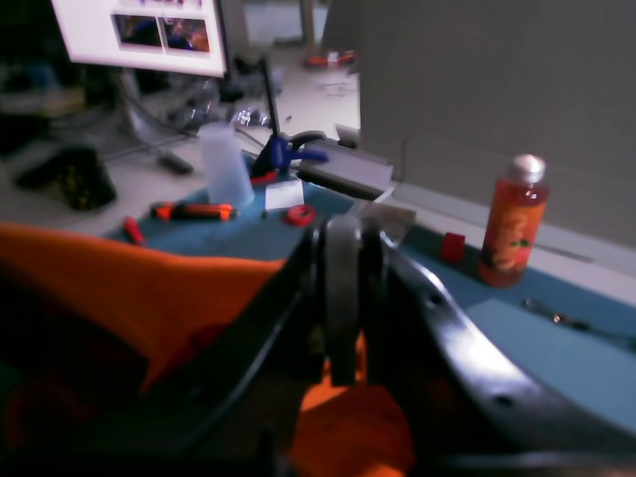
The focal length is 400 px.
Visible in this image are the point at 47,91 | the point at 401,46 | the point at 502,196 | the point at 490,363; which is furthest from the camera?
the point at 47,91

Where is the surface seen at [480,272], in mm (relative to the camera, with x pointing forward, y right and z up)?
(507, 213, -44)

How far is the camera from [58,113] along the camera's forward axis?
1080mm

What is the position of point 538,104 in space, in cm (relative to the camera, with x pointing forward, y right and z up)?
(51.0, 29.3, 17.8)

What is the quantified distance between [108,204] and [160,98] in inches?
19.16

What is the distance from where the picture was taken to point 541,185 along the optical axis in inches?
16.91

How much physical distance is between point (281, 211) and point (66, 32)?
60.7cm

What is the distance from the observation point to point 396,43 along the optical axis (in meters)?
0.60

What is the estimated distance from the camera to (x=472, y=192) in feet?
2.08

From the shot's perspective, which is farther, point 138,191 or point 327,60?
point 327,60

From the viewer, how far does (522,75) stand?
1.664 feet

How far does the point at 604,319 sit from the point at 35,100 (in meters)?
1.39

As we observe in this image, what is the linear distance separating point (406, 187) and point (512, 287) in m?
0.27

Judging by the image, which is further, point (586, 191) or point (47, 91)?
point (47, 91)

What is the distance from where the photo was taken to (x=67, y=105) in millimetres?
1119

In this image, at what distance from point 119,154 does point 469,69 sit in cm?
70.6

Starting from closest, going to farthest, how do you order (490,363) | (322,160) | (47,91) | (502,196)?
(490,363) < (502,196) < (322,160) < (47,91)

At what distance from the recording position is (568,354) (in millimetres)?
410

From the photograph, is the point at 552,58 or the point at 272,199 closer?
the point at 552,58

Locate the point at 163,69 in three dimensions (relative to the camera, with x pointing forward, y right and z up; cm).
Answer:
(80.6, -29.4, 32.3)

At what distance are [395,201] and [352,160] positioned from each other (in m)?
0.12

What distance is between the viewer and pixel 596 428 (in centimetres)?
4.8

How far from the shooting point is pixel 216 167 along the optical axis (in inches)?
26.36
